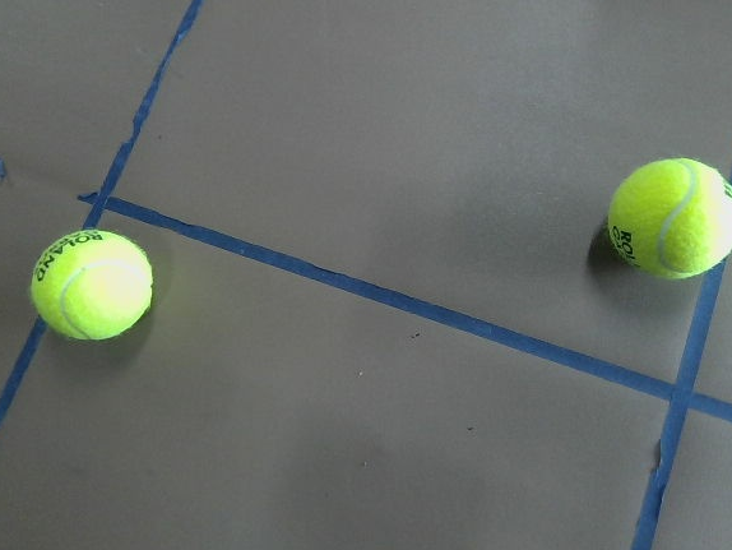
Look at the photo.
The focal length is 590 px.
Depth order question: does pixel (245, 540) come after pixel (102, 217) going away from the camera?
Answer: No.
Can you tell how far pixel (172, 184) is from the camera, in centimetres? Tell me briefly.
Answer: Pixel (172, 184) is at a depth of 42.0 centimetres.
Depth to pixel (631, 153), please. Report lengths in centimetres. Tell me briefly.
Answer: Measured from the camera, pixel (631, 153) is 38.2 centimetres away.
